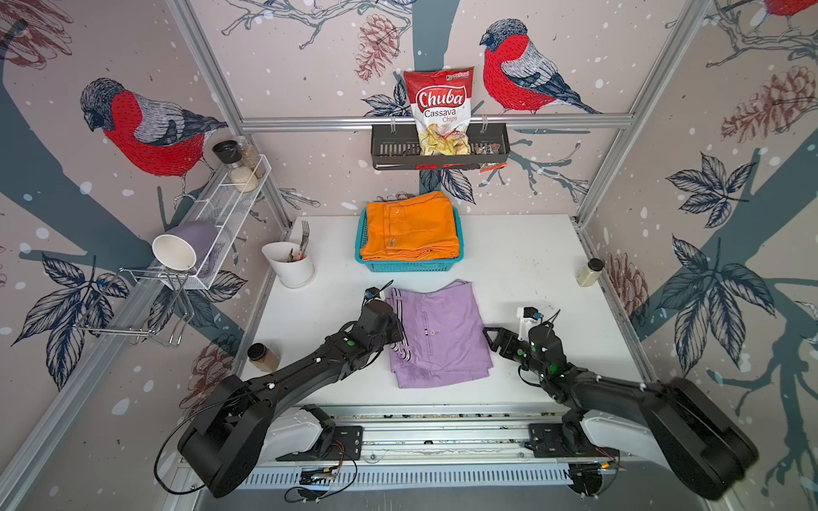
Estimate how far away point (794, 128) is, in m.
0.560
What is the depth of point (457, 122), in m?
0.863
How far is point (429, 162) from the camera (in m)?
0.916
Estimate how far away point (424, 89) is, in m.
0.804
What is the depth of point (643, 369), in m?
0.896
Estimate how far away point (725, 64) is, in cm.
68.2
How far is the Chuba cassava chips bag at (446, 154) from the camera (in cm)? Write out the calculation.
Physical span ≈ 13.9 cm
Edge pixels: (421, 154), (470, 153)
Span in pixels = √((470 − 421)² + (154 − 153)²) = 49 px
Focal length ≈ 310 px
Depth = focal length × physical span / span in pixels = 310 × 13.9 / 49 = 87.9 cm
